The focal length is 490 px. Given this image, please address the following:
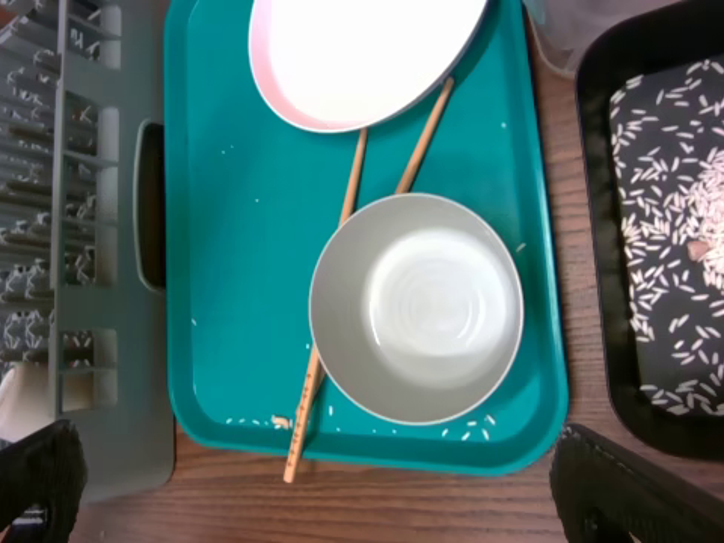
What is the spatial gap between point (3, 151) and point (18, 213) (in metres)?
0.073

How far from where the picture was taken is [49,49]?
532mm

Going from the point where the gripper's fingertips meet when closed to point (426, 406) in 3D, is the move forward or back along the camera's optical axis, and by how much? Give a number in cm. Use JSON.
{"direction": "forward", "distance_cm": 16.9}

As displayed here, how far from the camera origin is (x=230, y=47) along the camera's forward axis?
1.336ft

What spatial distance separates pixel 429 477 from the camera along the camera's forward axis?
11.59 inches

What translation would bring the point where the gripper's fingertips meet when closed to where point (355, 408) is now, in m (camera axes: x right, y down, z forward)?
(0.004, 0.054, 0.224)

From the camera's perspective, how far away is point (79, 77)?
37.0cm

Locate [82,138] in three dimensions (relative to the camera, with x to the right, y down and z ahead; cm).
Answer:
(-22.7, -10.9, 37.6)

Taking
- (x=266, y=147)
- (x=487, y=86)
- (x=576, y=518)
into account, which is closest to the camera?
(x=576, y=518)

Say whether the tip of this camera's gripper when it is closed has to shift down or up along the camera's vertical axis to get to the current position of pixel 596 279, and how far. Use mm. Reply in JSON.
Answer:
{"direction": "up", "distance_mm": 30}

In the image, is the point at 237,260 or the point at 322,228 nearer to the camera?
the point at 322,228

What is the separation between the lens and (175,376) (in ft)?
1.278

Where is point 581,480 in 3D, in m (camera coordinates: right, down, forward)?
(0.038, 0.036, 0.089)

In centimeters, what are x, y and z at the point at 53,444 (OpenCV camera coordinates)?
(-5.4, 3.0, 8.0)

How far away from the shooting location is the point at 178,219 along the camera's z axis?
411 millimetres

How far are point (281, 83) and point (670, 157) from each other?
0.248m

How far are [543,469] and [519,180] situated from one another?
0.507ft

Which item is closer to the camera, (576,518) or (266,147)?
(576,518)

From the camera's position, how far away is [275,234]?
364mm

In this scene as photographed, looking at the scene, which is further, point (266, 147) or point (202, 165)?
point (202, 165)

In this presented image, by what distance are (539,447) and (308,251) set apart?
0.617 ft

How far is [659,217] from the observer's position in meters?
0.247

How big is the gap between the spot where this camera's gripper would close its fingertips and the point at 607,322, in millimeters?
186

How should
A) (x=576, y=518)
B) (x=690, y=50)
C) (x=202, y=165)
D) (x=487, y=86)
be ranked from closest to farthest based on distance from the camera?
1. (x=576, y=518)
2. (x=690, y=50)
3. (x=487, y=86)
4. (x=202, y=165)

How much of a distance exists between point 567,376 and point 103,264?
34.1cm

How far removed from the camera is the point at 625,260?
0.830 feet

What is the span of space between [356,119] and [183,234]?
187 millimetres
